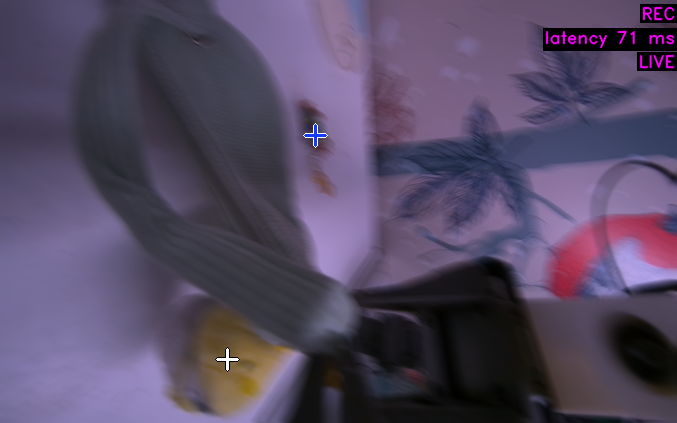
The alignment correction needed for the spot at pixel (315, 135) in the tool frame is 29 mm left and 15 mm up.
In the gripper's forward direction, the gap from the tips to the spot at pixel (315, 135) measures 307 mm.
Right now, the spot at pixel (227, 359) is 68 mm from the gripper tips.
